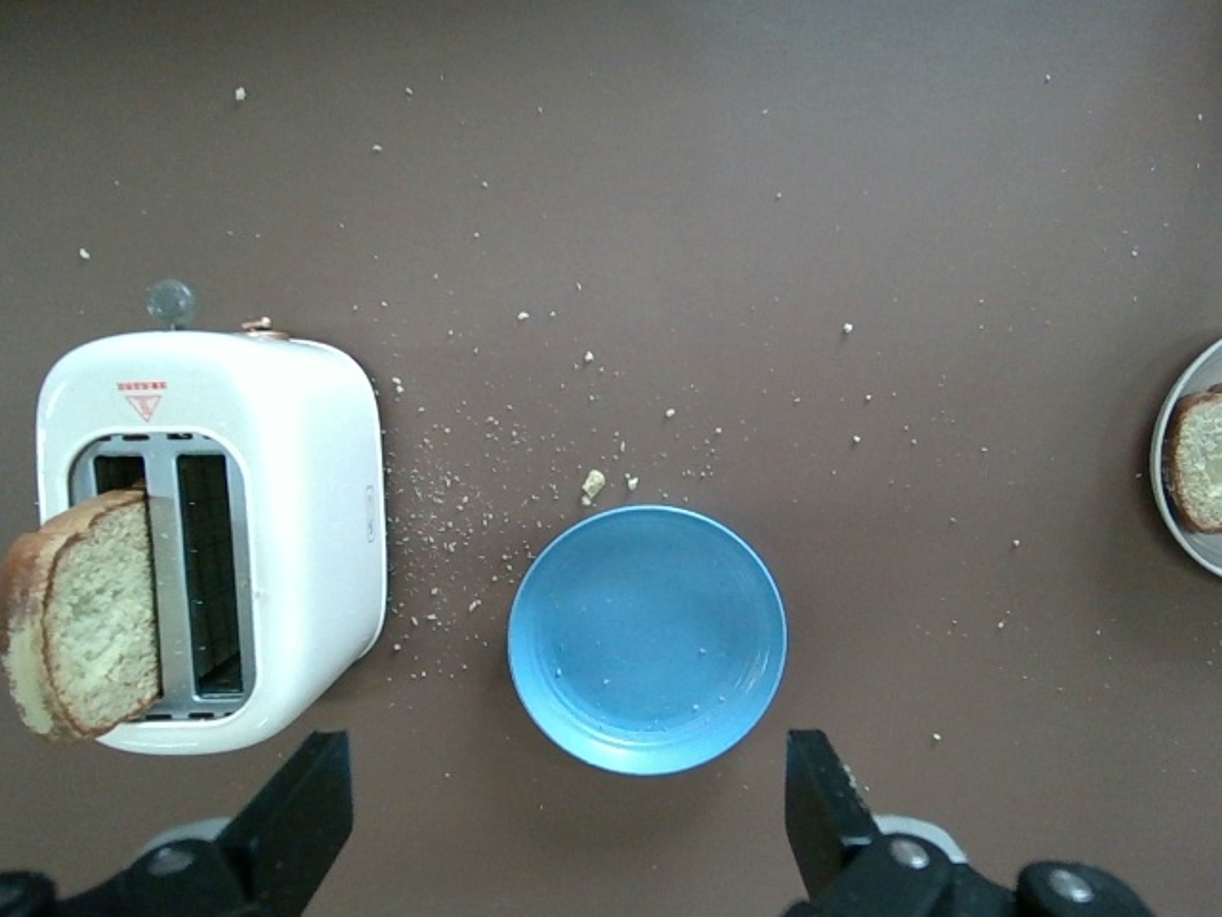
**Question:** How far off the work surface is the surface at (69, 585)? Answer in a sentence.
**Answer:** Measured up from the work surface, the surface at (69, 585) is at 21.3 centimetres.

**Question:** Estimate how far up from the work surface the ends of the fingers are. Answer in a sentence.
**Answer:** The tool tip's height over the work surface is 37.3 centimetres.

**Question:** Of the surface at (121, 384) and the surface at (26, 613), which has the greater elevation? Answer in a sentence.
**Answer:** Of the surface at (121, 384) and the surface at (26, 613), the surface at (26, 613) is higher.

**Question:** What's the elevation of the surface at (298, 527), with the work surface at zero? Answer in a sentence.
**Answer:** Relative to the work surface, the height of the surface at (298, 527) is 14.8 centimetres.

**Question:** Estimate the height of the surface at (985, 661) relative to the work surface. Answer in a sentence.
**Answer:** Measured up from the work surface, the surface at (985, 661) is at 0.0 centimetres.

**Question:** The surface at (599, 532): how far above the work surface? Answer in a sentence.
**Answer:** The surface at (599, 532) is 1.6 centimetres above the work surface.

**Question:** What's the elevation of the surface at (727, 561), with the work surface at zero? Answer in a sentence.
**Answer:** Measured up from the work surface, the surface at (727, 561) is at 1.6 centimetres.

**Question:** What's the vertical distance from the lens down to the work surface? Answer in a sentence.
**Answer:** The camera is 53.0 centimetres above the work surface.

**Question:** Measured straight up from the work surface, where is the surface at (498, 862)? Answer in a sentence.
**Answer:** The surface at (498, 862) is 0.0 centimetres above the work surface.

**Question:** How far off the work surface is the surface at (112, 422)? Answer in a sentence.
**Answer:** The surface at (112, 422) is 16.2 centimetres above the work surface.

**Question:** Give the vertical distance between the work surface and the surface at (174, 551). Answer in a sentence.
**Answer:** Measured up from the work surface, the surface at (174, 551) is at 15.7 centimetres.

